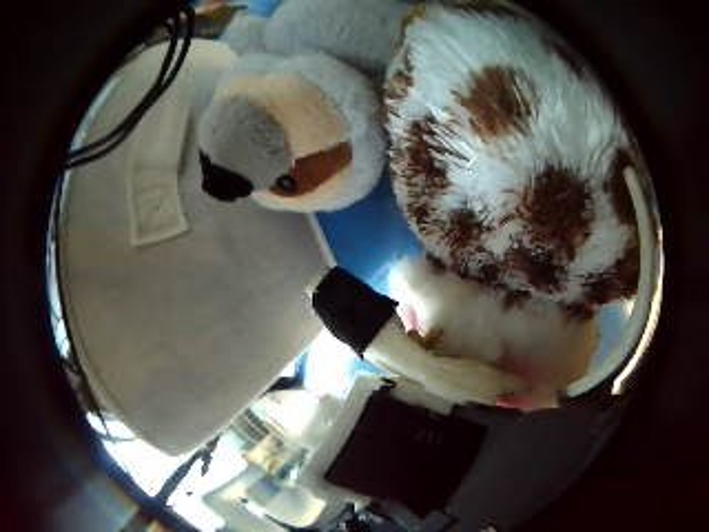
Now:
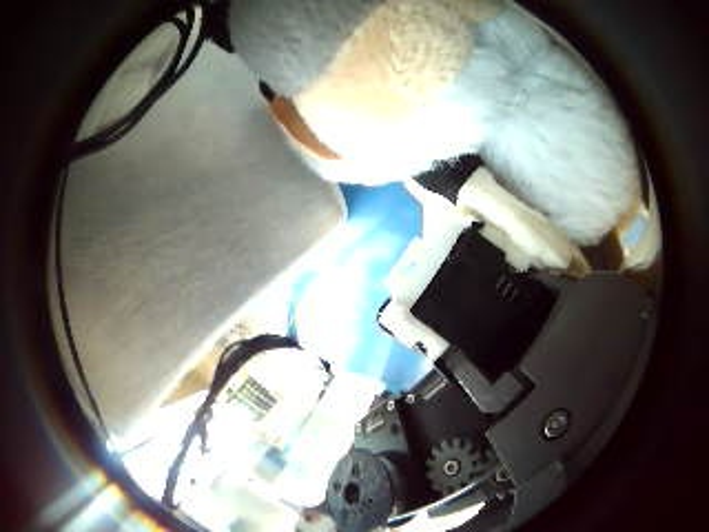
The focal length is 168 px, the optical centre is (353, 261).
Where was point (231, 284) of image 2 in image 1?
[274, 367]
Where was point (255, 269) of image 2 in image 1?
[289, 355]
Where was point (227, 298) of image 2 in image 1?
[271, 375]
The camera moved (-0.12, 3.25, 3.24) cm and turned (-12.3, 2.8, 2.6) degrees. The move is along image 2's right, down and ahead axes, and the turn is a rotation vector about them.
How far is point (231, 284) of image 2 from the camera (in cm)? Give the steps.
Match in image 1: (274, 367)
Lens distortion: too large to triangulate
Depth ~ 5.0 cm
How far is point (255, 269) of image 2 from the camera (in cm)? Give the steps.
Match in image 1: (289, 355)
Lens distortion: too large to triangulate
Depth ~ 5.8 cm
